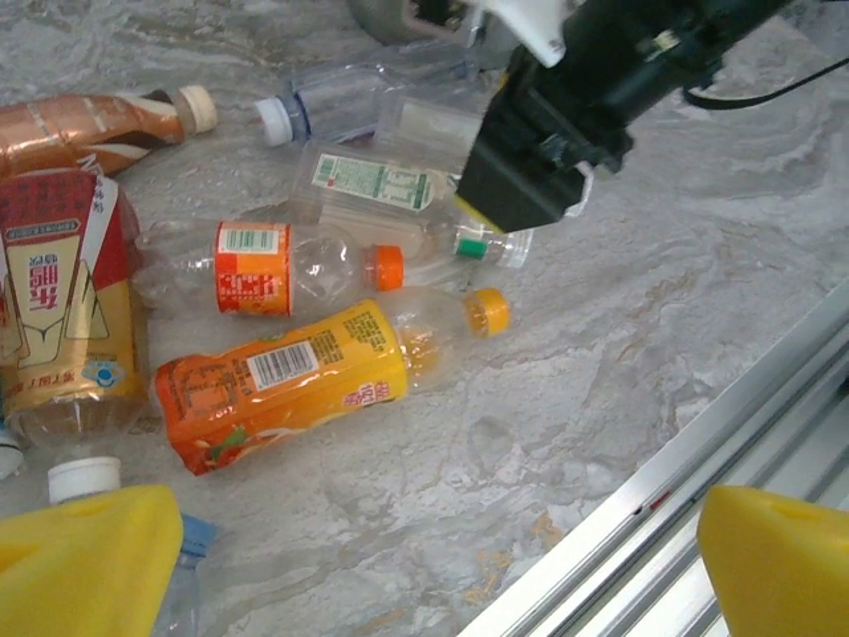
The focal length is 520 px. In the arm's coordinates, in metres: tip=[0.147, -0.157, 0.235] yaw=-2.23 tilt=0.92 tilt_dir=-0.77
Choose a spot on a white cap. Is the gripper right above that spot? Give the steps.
White cap: at (89, 477)
Where the gripper would land: (379, 558)
Offset right in the image ≈ -0.145 m
Offset up in the image ≈ 0.032 m
Image right, in the arm's axes = (cos(yaw), sin(yaw)) = (cos(-2.23), sin(-2.23)) = (-0.612, -0.790)
Image up, in the arm's axes = (-sin(yaw), cos(yaw)) = (0.790, -0.612)
Move = offset right · image right + offset up · image up = -0.145 · (-0.612, -0.790) + 0.032 · (0.790, -0.612) = (0.114, 0.095) m
New position = tip + move = (0.147, -0.157) + (0.114, 0.095) = (0.261, -0.062) m
Length of the move = √(0.114² + 0.095²) = 0.148 m
Lined up (within 0.02 m)? 0.148 ≥ 0.02, so no
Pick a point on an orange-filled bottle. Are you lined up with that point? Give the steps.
Orange-filled bottle: at (231, 404)
Where the gripper would land: (379, 558)
Offset right in the image ≈ -0.080 m
Offset up in the image ≈ 0.067 m
Image right, in the arm's axes = (cos(yaw), sin(yaw)) = (cos(-2.23), sin(-2.23)) = (-0.612, -0.790)
Image up, in the arm's axes = (-sin(yaw), cos(yaw)) = (0.790, -0.612)
Move = offset right · image right + offset up · image up = -0.080 · (-0.612, -0.790) + 0.067 · (0.790, -0.612) = (0.102, 0.022) m
New position = tip + move = (0.147, -0.157) + (0.102, 0.022) = (0.249, -0.135) m
Length of the move = √(0.102² + 0.022²) = 0.104 m
Lined up (within 0.02 m)? 0.104 ≥ 0.02, so no
